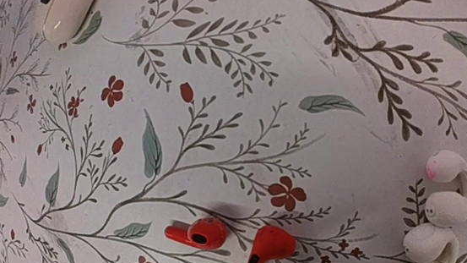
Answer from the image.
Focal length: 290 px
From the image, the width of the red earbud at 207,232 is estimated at 1.0 cm.
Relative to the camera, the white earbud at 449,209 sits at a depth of 8.6 cm.
